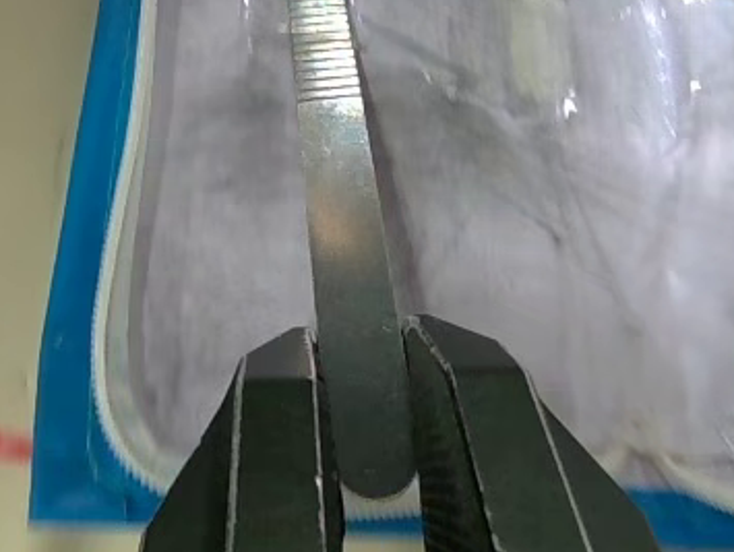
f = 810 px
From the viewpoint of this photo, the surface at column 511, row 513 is 2.6 inches away.
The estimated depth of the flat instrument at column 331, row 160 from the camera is 4.8 inches.
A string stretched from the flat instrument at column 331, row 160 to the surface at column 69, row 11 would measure 2.3 inches.
